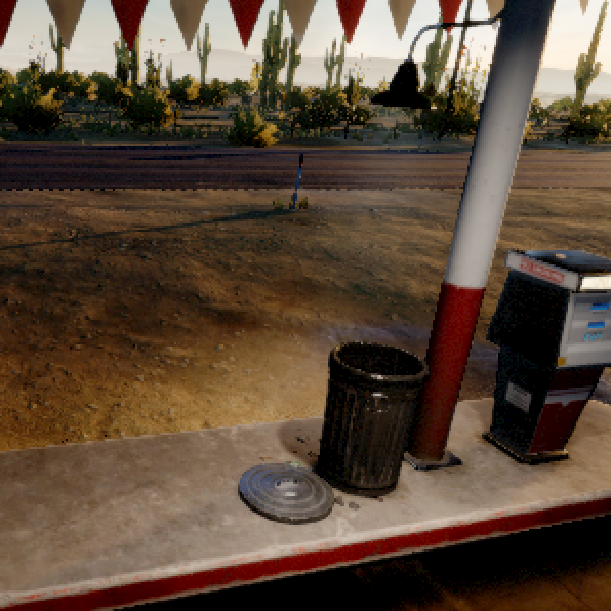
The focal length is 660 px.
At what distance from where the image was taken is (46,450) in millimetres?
4429

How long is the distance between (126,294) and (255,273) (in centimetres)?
213

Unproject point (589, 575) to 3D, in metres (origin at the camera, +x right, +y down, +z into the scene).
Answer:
(1.75, 1.73, 4.52)

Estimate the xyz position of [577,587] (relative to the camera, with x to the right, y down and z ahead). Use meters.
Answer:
(1.63, 1.76, 4.38)

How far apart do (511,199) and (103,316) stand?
12.7 metres

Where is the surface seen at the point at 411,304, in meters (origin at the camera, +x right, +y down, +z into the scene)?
(1.32, 0.01, 9.21)

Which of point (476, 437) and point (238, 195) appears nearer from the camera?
point (476, 437)

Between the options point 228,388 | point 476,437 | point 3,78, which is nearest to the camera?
point 476,437

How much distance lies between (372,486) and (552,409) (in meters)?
1.60

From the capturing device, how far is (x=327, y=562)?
160 inches

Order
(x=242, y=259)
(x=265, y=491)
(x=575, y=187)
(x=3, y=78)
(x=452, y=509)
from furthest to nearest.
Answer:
(x=3, y=78)
(x=575, y=187)
(x=242, y=259)
(x=452, y=509)
(x=265, y=491)

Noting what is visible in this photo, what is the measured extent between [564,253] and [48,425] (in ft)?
13.9

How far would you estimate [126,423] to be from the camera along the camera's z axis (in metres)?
5.33

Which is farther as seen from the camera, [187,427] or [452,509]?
[187,427]

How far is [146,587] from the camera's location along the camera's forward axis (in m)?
3.48

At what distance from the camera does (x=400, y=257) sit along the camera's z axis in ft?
36.4

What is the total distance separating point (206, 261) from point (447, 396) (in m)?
5.53

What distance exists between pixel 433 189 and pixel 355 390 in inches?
569

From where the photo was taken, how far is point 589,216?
53.1 ft

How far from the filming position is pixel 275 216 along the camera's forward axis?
12.9m

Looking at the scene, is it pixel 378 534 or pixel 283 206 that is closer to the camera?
pixel 378 534

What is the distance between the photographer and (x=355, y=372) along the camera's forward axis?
14.0ft

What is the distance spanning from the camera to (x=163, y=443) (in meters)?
4.78
